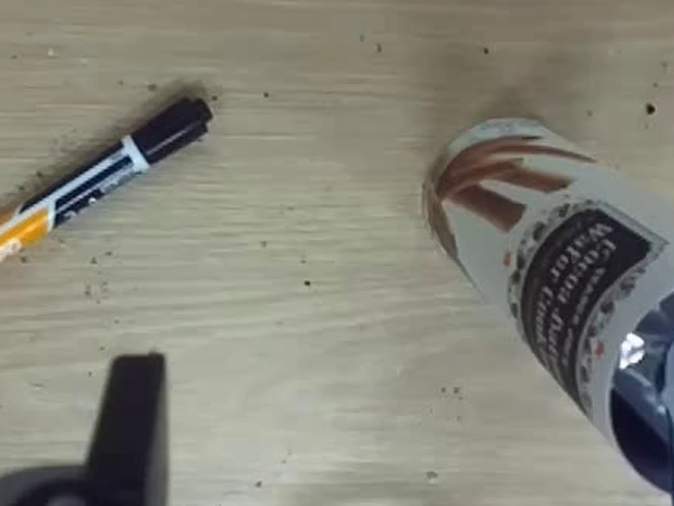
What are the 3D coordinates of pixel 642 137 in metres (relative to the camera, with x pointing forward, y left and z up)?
(0.479, -0.125, 0.047)

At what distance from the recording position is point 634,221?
1.040 ft

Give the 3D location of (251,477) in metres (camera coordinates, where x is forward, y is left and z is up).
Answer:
(0.504, 0.038, -0.099)

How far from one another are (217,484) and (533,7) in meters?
0.243

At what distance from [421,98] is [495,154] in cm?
5.1

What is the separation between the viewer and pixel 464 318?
0.494 m

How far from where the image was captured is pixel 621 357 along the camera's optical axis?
28.2 centimetres

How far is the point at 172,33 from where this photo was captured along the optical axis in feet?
1.443

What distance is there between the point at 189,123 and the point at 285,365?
0.381 ft

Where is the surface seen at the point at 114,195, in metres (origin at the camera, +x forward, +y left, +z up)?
(0.455, 0.090, 0.023)

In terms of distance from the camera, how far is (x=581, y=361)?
305 mm

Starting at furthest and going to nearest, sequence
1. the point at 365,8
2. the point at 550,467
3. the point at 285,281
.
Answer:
the point at 550,467 → the point at 285,281 → the point at 365,8

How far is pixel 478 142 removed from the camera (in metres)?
0.445

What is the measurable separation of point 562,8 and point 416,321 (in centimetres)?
14.2

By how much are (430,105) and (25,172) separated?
0.537 ft

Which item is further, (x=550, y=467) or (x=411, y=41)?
(x=550, y=467)

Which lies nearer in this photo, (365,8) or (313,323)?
(365,8)

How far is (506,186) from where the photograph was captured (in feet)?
1.294

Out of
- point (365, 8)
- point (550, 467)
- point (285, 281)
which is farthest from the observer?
point (550, 467)

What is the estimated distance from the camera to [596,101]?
1.546ft

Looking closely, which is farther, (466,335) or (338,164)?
(466,335)

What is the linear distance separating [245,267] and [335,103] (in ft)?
0.253

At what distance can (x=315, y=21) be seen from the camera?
0.446 metres
